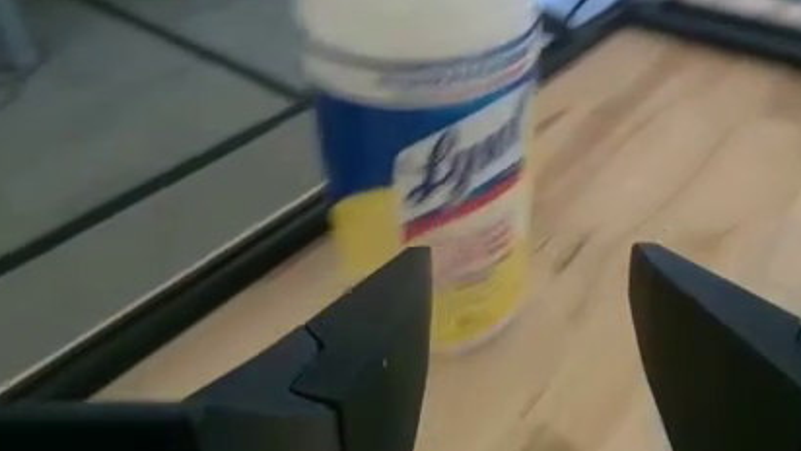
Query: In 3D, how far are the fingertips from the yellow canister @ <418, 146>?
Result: About 0.163 m from the yellow canister @ <418, 146>.
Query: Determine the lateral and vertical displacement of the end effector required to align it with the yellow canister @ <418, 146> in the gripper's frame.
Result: It's 0.037 m to the left and 0.034 m down.
